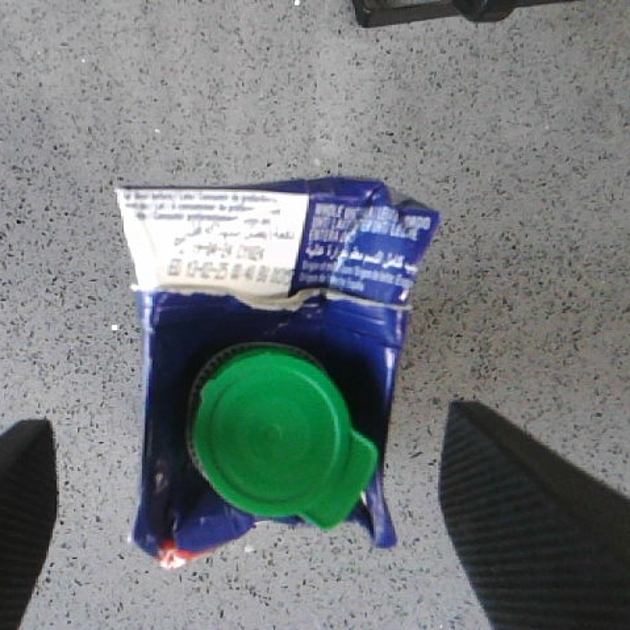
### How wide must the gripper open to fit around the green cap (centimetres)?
3.8 cm.

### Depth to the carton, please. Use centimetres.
13.8 cm.

